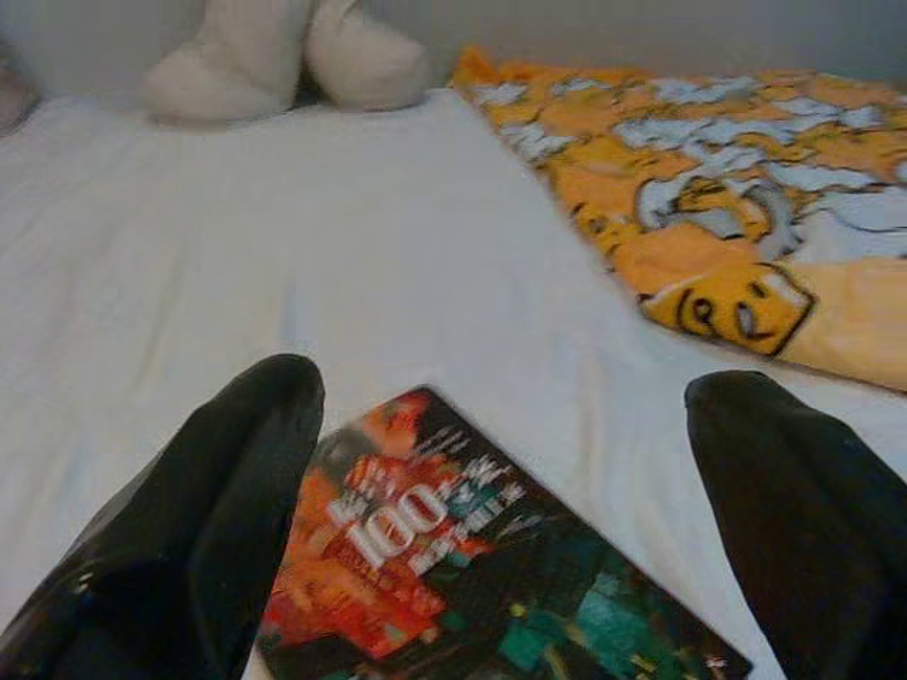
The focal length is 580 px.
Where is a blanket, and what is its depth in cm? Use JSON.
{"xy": [741, 199], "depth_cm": 57.6}
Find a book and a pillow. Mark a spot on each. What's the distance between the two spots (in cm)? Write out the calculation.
Book: pixel (435, 565), depth ≈ 24.4 cm
Pillow: pixel (366, 64), depth ≈ 89.6 cm
Gap across the image ≈ 54.5 cm
Depth gap = 89.6 - 24.4 = 65.2 cm
Straight-line distance = sqrt(gap across the image^2 + depth gap^2) = sqrt(54.5^2 + 65.2^2) = 85.0 cm
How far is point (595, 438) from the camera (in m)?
0.327
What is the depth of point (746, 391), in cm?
8.8
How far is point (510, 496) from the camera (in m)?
0.272
